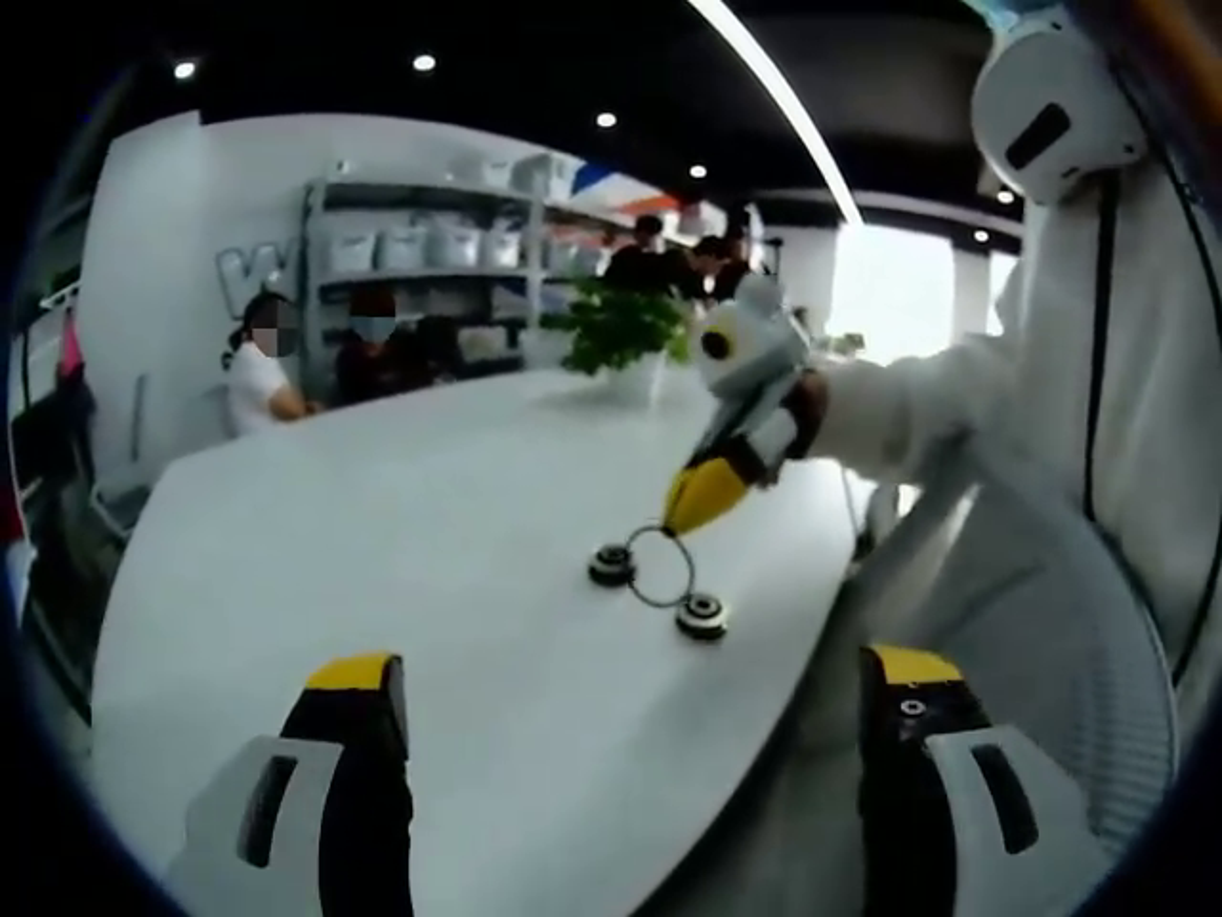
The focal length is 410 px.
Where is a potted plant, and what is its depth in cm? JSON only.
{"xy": [625, 333], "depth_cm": 87.7}
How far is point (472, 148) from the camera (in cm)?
217.3
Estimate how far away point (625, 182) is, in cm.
329.8
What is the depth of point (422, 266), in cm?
188.2
